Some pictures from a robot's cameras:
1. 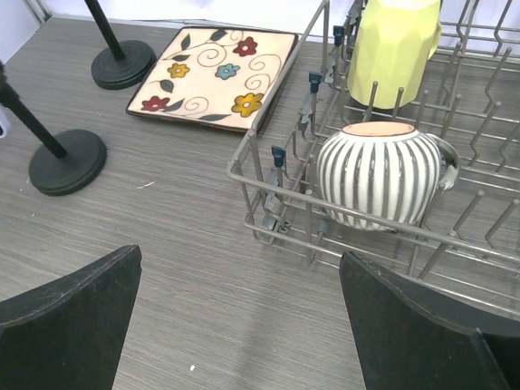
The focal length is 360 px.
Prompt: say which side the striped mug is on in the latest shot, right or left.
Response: right

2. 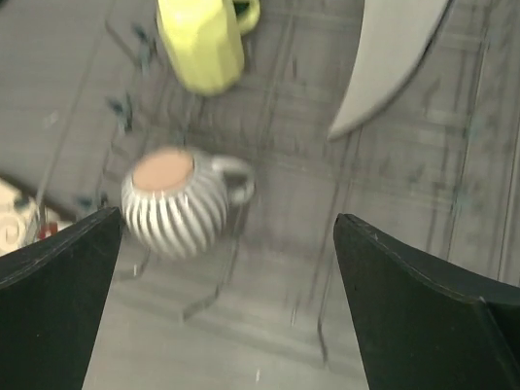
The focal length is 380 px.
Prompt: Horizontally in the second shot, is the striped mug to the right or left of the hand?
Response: left

